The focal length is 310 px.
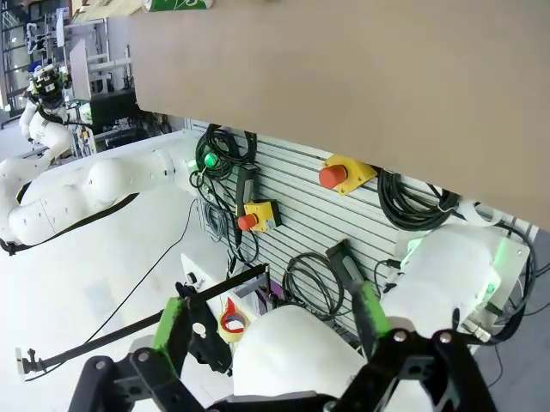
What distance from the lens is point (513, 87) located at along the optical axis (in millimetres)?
228

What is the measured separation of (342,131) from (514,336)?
1.527 m

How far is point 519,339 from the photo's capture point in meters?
1.118

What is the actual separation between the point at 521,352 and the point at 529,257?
1317 mm

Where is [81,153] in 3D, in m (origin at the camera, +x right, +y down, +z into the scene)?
(-2.232, -0.693, 3.087)

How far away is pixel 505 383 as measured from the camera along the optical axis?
1196 millimetres

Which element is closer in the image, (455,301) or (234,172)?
(455,301)

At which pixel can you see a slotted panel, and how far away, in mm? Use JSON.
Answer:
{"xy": [292, 172], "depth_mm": 735}

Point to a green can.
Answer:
(176, 4)

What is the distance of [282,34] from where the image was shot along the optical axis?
42.5cm

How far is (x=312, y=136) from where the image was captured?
0.464 m

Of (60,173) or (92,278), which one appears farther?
(92,278)

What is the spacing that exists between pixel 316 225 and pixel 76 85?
3.530 m

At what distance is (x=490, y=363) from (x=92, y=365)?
1881mm

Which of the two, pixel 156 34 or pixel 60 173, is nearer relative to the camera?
pixel 156 34

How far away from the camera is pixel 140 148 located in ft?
6.280

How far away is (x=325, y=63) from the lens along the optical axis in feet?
1.293

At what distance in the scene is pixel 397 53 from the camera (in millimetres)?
313

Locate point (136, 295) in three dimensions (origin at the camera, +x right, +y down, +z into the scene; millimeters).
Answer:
(-1019, 616, 2099)
